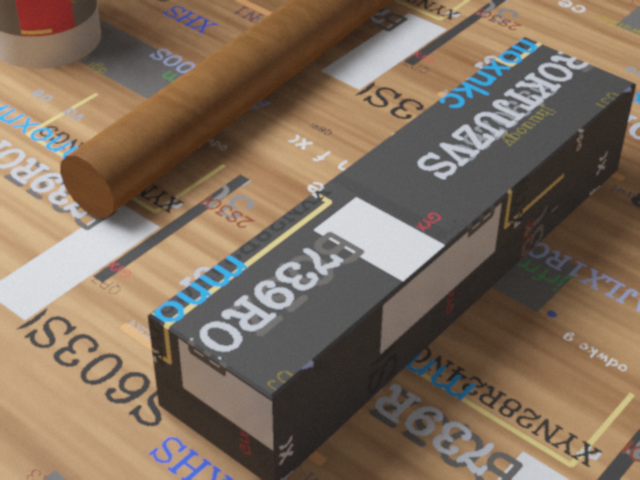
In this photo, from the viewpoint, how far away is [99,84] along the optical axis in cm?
47.3

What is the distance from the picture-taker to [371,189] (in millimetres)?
364

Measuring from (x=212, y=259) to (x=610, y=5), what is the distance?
23.0 centimetres

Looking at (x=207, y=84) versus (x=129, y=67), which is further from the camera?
(x=129, y=67)

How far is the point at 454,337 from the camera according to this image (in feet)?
1.221

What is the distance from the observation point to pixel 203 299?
0.328m

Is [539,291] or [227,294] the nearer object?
[227,294]

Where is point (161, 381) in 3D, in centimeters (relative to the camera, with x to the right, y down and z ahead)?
(-4.5, 4.0, 34.0)

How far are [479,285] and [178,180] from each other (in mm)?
118

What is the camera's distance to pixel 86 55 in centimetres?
48.8

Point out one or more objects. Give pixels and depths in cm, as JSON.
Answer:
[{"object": "box", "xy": [384, 257], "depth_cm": 34.2}]

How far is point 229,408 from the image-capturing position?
32.1cm

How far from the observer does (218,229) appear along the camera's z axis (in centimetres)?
40.9

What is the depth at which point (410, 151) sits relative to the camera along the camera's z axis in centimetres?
37.9

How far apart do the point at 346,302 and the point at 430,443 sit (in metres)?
0.049

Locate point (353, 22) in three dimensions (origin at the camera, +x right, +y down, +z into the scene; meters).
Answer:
(0.014, -0.088, 0.485)

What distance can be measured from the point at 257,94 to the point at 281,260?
0.403ft

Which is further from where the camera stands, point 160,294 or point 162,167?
point 162,167
